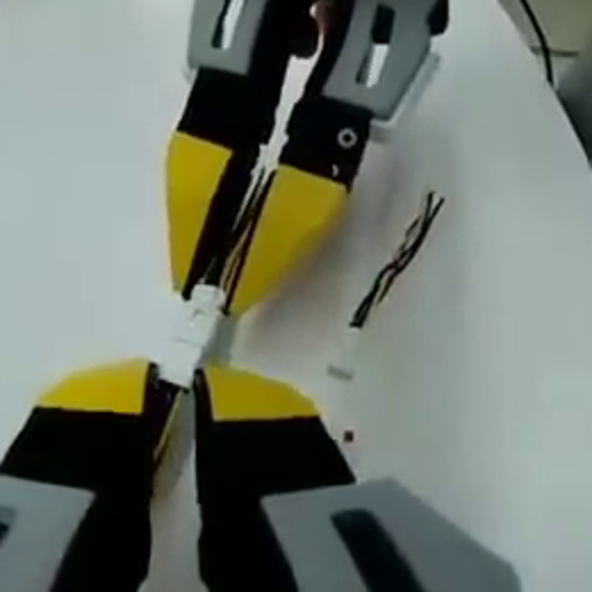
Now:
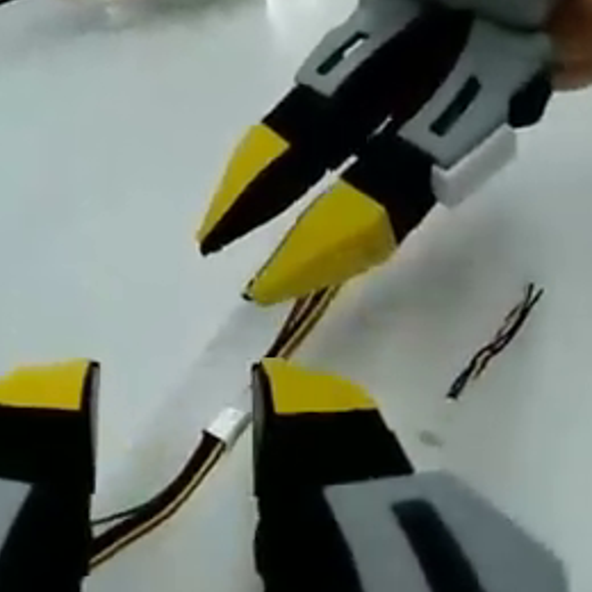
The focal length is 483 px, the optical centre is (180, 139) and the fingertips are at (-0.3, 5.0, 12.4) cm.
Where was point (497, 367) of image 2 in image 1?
[404, 287]
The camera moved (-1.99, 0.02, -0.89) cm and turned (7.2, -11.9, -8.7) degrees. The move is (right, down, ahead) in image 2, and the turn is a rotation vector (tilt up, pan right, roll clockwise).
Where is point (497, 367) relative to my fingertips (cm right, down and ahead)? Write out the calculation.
Same point in image 1: (404, 287)
Lens distortion: too large to triangulate
Depth ≈ 14.8 cm
Right of the camera ≈ 12.8 cm
Down from the camera ≈ 9.2 cm
From the fingertips = (right, down, depth) - fingertips = (12.8, 9.2, 14.8) - (-0.3, 5.0, 12.4) = (13.1, 4.2, 2.4) cm
Is that point where the fingertips would close? no
